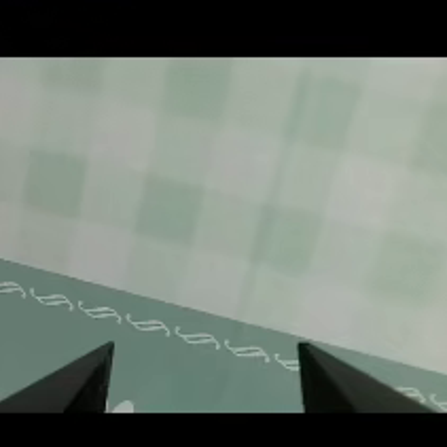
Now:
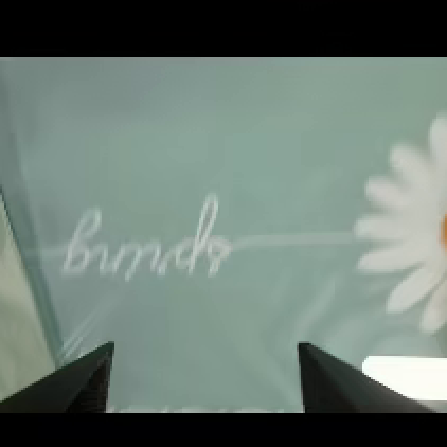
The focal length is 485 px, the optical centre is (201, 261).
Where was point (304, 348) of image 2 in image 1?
on the gripper
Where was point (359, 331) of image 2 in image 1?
out of view
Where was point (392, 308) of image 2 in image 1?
out of view
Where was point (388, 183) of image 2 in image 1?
out of view
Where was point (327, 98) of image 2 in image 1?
out of view
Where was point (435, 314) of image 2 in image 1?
out of view
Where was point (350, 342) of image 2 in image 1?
out of view
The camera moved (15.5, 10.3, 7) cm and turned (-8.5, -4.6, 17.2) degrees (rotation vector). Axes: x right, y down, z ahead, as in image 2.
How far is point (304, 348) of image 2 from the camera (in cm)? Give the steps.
Match in image 1: it moves with the camera, so can't triangulate
Estimated depth ≈ 19.0 cm
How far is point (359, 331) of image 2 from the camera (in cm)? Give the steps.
Match in image 1: out of view, so can't triangulate
Estimated depth ≈ 28.6 cm
